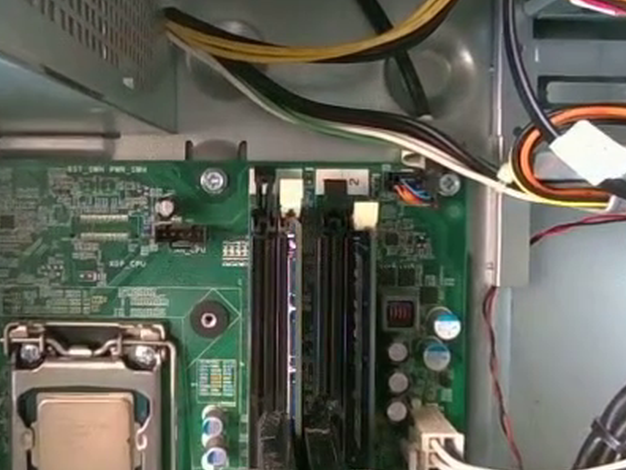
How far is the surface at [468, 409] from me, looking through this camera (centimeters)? 21 cm.
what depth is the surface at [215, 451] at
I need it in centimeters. 20 cm.
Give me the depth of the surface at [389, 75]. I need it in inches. 8 in.
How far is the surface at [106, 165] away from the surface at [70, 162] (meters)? 0.01 m.
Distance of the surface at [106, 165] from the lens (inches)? 7 in.
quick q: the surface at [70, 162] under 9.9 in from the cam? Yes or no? Yes.
